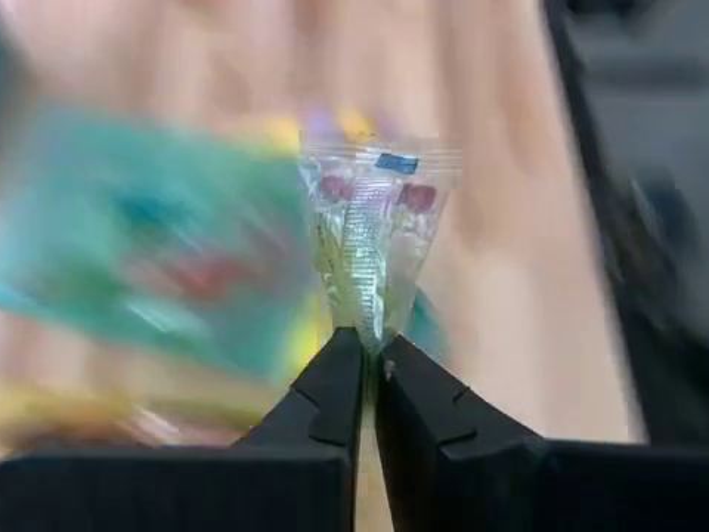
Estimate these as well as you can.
Prompt: Which one is deeper in the image, the spot at pixel x=95, y=331 or the spot at pixel x=403, y=28?
Response: The spot at pixel x=403, y=28.

Prompt: Distance between the spot at pixel x=403, y=28 and the spot at pixel x=95, y=331 please
Response: ~342 mm.

Prompt: Distance of the spot at pixel x=582, y=275 from the lens?
Response: ~332 mm.

Prompt: Camera distance of the spot at pixel x=105, y=127?
Response: ~338 mm.

Prompt: How much distance separates the camera from the spot at pixel x=347, y=123?
Response: ~371 mm.

Prompt: How far away from the viewer does the spot at pixel x=74, y=154 sit?
Response: ~338 mm.

Prompt: How far does the spot at pixel x=160, y=473 lie from the point of view of this shot?
Response: ~34 mm.

